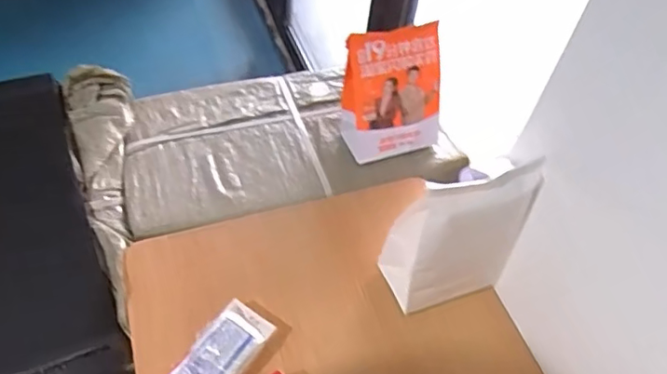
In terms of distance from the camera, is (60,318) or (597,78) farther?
(60,318)

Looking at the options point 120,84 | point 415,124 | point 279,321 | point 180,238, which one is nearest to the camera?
point 279,321

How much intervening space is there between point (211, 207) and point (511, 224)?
0.44m

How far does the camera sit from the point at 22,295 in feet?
2.60

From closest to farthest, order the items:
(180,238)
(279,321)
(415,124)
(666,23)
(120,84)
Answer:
1. (666,23)
2. (279,321)
3. (180,238)
4. (415,124)
5. (120,84)

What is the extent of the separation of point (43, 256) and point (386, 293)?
50.3 cm

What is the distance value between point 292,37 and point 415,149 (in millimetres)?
1153

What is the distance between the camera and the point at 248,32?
221.3cm

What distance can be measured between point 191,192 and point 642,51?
2.120ft

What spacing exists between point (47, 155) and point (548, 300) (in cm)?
76.6

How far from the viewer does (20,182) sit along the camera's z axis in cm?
83.4

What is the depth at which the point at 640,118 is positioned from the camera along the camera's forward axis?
2.021 ft

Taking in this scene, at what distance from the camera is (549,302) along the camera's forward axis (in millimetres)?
755

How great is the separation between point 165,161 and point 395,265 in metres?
0.42

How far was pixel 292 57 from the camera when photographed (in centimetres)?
201.5

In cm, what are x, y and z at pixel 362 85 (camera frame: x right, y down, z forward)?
(4.5, -15.6, 84.9)

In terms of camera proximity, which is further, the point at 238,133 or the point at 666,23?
the point at 238,133

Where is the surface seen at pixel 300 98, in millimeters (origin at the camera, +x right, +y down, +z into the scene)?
(-61, -165, 1031)

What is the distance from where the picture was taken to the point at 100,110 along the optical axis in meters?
0.96

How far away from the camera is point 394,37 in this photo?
82.7cm

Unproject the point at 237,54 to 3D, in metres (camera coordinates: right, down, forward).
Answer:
(-0.395, -0.543, 2.277)

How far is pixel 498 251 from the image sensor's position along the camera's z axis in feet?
2.44
